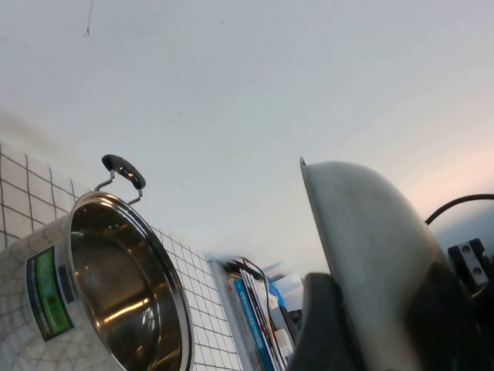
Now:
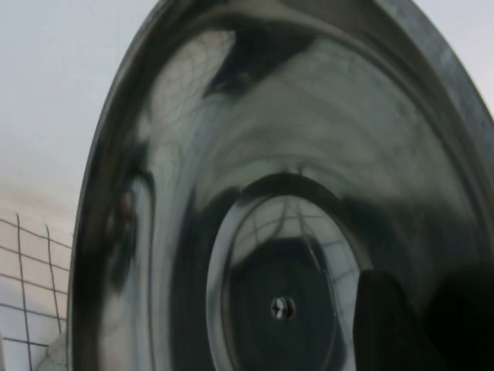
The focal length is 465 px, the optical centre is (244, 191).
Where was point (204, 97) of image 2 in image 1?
out of view
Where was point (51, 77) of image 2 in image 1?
out of view
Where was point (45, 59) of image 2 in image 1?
out of view
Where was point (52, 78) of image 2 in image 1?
out of view
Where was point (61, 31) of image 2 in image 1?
out of view
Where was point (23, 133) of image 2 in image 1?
out of view
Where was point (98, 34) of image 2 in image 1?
out of view
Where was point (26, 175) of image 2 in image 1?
out of view
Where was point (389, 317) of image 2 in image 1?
on the gripper
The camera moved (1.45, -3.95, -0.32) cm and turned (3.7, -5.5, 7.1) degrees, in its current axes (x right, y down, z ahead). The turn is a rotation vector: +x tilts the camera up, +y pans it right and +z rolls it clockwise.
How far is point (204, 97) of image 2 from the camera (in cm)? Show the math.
In image 1: out of view, so can't triangulate
Depth by eye ≈ 18.8 cm
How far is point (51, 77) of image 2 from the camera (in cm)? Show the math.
In image 1: out of view, so can't triangulate
Depth by eye ≈ 48.4 cm
